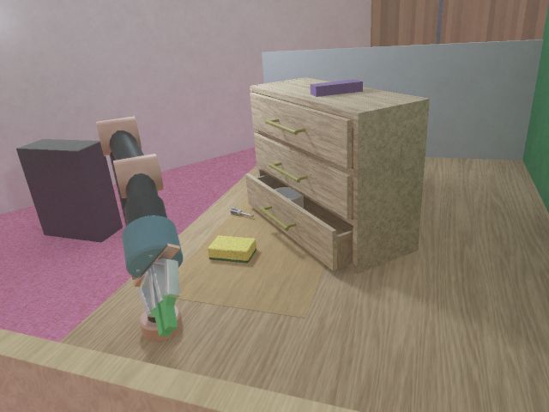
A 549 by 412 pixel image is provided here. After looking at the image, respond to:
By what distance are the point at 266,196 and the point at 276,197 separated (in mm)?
70

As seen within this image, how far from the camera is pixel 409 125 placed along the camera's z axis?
944 millimetres

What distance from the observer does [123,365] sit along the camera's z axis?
0.881ft

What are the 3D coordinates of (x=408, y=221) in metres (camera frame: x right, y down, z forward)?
(0.325, 0.036, 1.047)

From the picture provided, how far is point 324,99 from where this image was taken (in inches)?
40.11

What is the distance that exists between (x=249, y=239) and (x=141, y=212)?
53.5cm

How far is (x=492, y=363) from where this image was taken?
2.454 ft

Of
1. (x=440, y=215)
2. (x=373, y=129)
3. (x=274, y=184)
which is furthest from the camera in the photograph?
(x=274, y=184)

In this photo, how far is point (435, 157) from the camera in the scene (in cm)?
174.0

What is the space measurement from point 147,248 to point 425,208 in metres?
0.975

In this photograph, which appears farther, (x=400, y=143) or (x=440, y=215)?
(x=440, y=215)

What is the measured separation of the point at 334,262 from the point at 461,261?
0.314m

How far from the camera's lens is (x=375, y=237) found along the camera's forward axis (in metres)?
1.011

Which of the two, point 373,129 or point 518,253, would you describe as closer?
point 373,129

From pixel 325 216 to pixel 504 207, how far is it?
53.8cm

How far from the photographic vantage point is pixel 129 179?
0.690m

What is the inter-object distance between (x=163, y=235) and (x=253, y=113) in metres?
0.766

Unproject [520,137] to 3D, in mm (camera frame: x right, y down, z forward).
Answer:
(915, -254, 1611)

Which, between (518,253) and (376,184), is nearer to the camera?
(376,184)

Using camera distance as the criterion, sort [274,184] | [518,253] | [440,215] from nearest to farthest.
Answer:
1. [518,253]
2. [440,215]
3. [274,184]

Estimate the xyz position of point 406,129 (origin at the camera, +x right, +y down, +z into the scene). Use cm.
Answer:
(28.7, -16.7, 94.3)

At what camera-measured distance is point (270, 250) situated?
45.47 inches

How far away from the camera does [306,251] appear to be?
3.732 feet
